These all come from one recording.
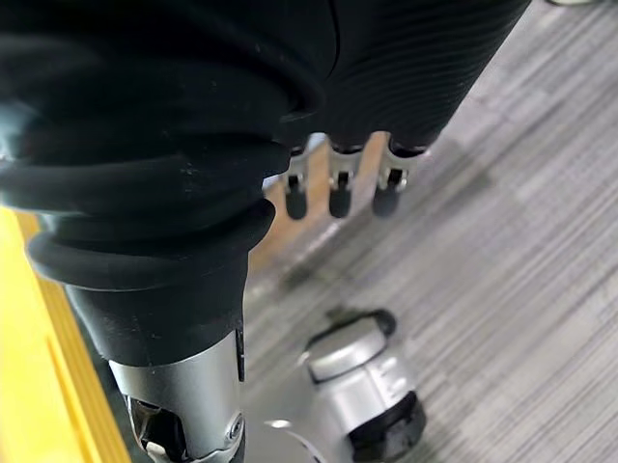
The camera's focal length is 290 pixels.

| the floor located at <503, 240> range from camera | 557 mm |
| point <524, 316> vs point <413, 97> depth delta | 446 mm |
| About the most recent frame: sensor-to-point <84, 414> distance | 443 mm |
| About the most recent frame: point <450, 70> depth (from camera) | 69 mm |
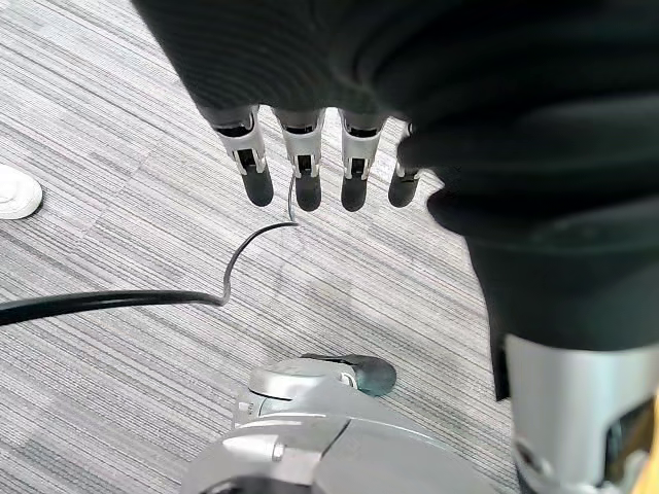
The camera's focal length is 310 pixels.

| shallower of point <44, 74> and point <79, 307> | point <79, 307> |
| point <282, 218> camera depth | 613 mm |
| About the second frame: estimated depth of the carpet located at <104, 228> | 558 mm |
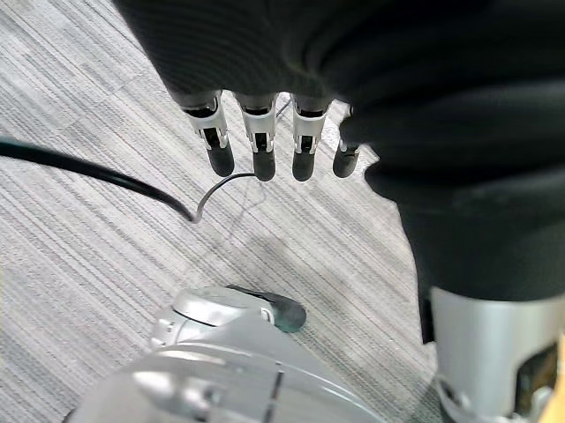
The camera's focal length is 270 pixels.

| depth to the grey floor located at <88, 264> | 489 mm |
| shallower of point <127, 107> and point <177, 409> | point <177, 409> |
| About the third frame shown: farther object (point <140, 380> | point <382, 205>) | point <382, 205> |
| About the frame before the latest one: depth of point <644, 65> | 37 mm |
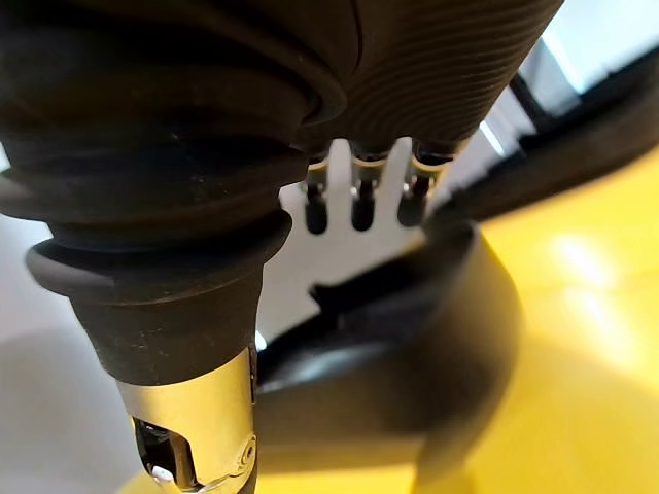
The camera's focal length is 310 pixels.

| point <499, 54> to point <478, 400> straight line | 113 mm |
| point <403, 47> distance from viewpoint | 62 mm |
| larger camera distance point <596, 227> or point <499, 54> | point <596, 227> |
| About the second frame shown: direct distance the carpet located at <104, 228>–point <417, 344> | 612 mm |
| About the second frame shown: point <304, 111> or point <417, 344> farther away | point <417, 344> |
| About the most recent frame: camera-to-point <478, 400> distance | 118 mm |
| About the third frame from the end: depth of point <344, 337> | 576 mm |
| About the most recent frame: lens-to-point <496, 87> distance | 78 mm |
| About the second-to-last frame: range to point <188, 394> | 121 mm |
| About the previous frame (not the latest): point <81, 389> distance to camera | 452 mm |
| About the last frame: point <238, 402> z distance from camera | 86 mm |
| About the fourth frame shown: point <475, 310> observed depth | 136 mm |
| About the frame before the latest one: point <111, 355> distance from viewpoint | 471 mm |
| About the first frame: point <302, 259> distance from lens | 623 mm |
